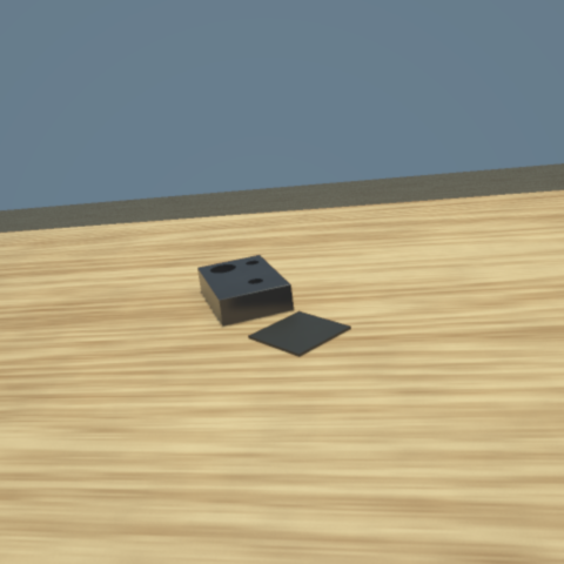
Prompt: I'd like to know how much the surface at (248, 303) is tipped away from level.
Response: about 90°

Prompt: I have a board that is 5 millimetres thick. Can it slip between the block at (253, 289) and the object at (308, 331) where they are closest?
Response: yep

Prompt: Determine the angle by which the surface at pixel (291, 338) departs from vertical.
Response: about 90°

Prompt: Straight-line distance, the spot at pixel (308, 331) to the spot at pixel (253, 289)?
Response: about 64 millimetres

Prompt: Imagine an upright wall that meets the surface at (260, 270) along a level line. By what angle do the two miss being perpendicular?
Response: about 1°

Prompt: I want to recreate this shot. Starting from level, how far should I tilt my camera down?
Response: about 20°

